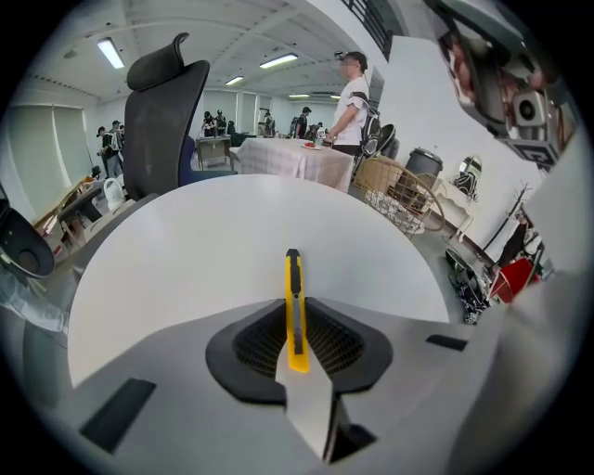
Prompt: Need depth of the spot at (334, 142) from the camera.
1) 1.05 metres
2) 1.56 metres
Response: 1)

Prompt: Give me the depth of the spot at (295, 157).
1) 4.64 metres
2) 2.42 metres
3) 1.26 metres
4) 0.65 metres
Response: 4)

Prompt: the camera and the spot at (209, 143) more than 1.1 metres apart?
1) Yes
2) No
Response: 1)

